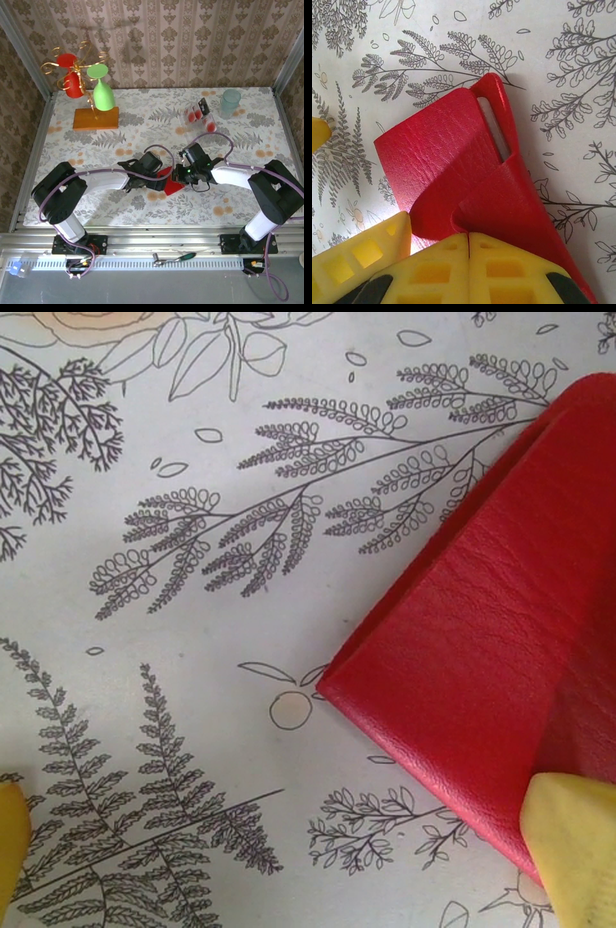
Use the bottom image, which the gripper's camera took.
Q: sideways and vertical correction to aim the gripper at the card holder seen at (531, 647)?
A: right: 46 mm and up: 28 mm
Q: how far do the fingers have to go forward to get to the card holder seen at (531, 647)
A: 10 mm
